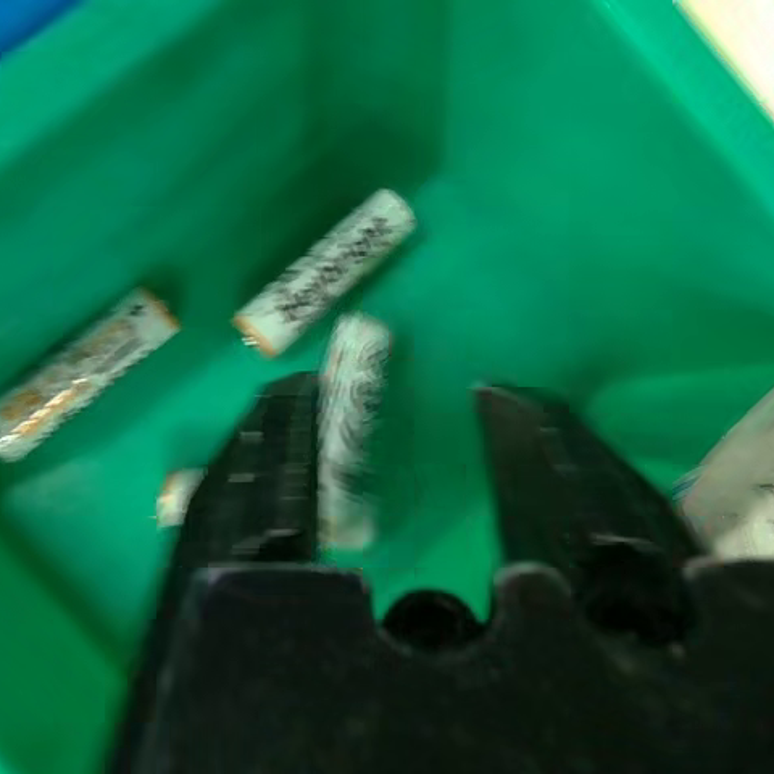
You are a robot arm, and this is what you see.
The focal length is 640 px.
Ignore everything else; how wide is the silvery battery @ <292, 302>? The real width of the silvery battery @ <292, 302> is roughly 0.5 inches.
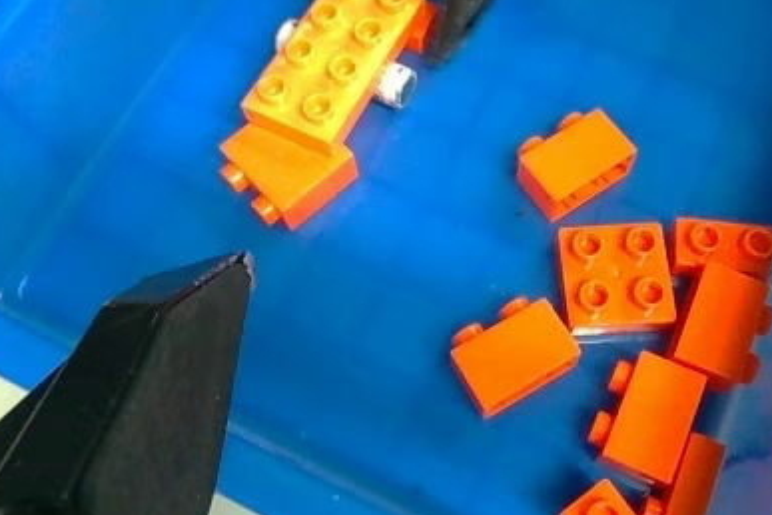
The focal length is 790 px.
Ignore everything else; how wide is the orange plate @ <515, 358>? The real width of the orange plate @ <515, 358> is roughly 0.7 inches.
